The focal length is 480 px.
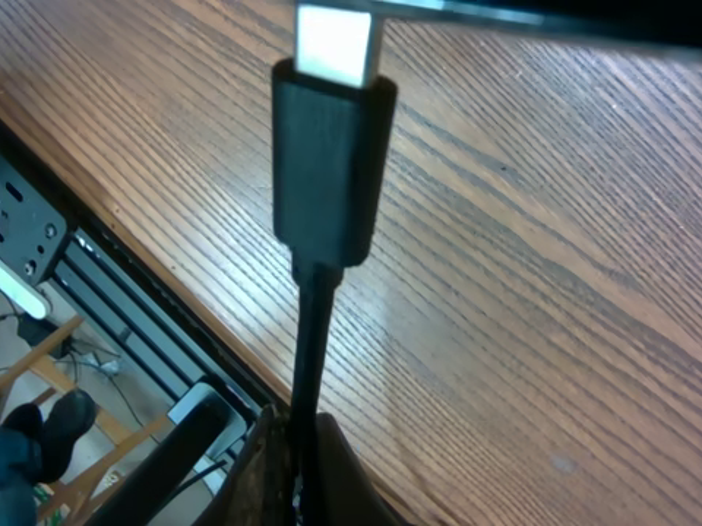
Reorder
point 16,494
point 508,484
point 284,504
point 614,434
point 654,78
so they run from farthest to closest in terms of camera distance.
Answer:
point 16,494
point 508,484
point 614,434
point 654,78
point 284,504

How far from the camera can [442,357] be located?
0.278m

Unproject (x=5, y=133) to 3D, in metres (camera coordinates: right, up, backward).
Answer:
(-0.236, 0.088, -0.301)

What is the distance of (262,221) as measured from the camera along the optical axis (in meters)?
0.280

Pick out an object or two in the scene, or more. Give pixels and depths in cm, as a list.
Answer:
- charger (332, 161): 7.2 cm

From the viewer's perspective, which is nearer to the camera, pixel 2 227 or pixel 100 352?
pixel 2 227

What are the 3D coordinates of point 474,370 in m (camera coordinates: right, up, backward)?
(0.069, -0.061, -0.276)

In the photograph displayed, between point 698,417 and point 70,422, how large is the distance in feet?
4.787

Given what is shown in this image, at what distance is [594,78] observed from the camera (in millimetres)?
215

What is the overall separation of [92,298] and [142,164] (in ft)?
0.339

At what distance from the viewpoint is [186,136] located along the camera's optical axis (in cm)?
27.6

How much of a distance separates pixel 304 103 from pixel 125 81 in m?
0.258

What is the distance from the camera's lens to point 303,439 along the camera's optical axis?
0.084 m

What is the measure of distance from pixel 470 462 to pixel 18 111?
375 mm

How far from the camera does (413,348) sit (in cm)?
28.1

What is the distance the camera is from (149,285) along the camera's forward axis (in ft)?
1.013

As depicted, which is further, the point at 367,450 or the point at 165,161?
the point at 367,450

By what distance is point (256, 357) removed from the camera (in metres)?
0.314
